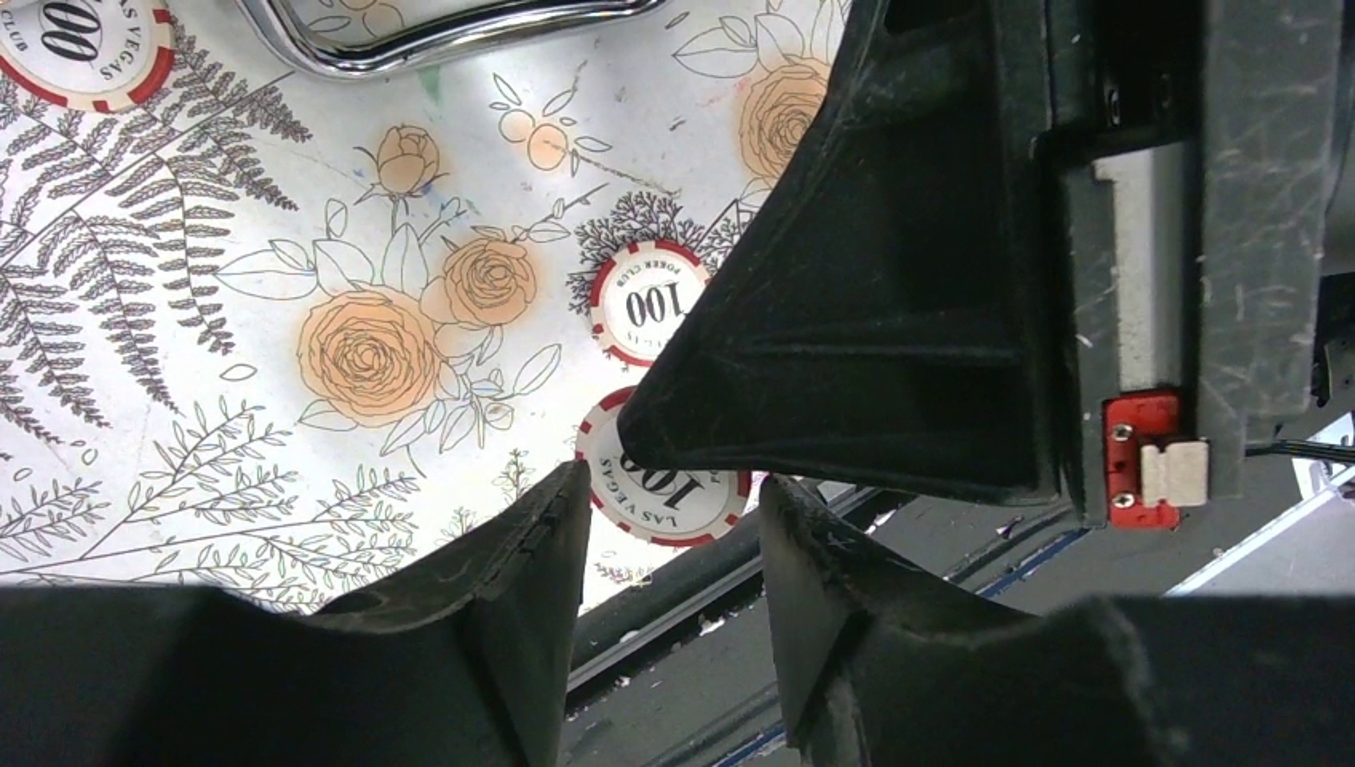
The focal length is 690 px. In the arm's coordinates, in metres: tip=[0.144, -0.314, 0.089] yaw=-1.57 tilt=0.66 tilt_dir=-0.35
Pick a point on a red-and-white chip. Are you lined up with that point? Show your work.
Red-and-white chip: pixel (675, 507)
Spot straight below the gripper: (609, 387)
Error right in the image ≈ 0.002 m
Error up in the image ≈ -0.007 m
Image right, in the arm's axes = (cos(yaw), sin(yaw)) = (cos(-1.57), sin(-1.57)) = (0.001, -1.000)
Image up, in the arm's axes = (-sin(yaw), cos(yaw)) = (1.000, 0.001)
Move = error right × image right + error up × image up = 0.002 × (0.001, -1.000) + (-0.007) × (1.000, 0.001) = (-0.007, -0.002) m
Goal = tip + move = (0.144, -0.314) + (-0.007, -0.002) = (0.137, -0.316) m
Length of the move = √((-0.007)² + (-0.002)²) = 0.007 m
Lined up (within 0.02 m)? 0.007 < 0.02, so yes
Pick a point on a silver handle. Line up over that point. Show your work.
Silver handle: pixel (382, 55)
Spot straight below the gripper: (609, 387)
Error right in the image ≈ -0.059 m
Error up in the image ≈ 0.096 m
Image right, in the arm's axes = (cos(yaw), sin(yaw)) = (cos(-1.57), sin(-1.57)) = (0.001, -1.000)
Image up, in the arm's axes = (-sin(yaw), cos(yaw)) = (1.000, 0.001)
Move = error right × image right + error up × image up = -0.059 × (0.001, -1.000) + 0.096 × (1.000, 0.001) = (0.096, 0.059) m
Goal = tip + move = (0.144, -0.314) + (0.096, 0.059) = (0.240, -0.255) m
Length of the move = √(0.096² + 0.059²) = 0.113 m
Lined up already (within 0.02 m)? 0.113 ≥ 0.02, so no
